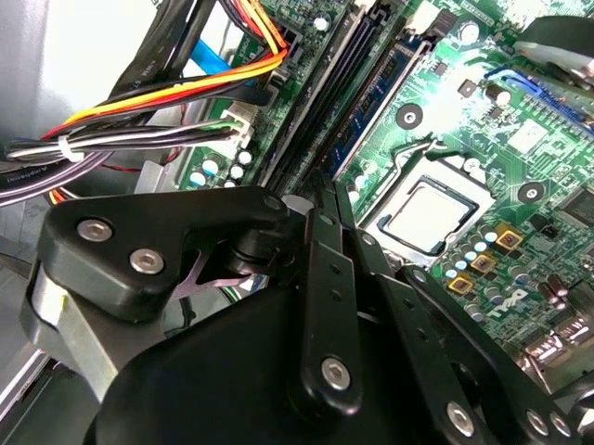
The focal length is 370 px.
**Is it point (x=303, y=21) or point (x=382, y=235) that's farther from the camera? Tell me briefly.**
I'd go with point (x=382, y=235).

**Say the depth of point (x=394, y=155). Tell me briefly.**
Its depth is about 17.5 cm.

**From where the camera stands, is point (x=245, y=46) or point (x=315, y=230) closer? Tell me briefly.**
Point (x=315, y=230) is in front.

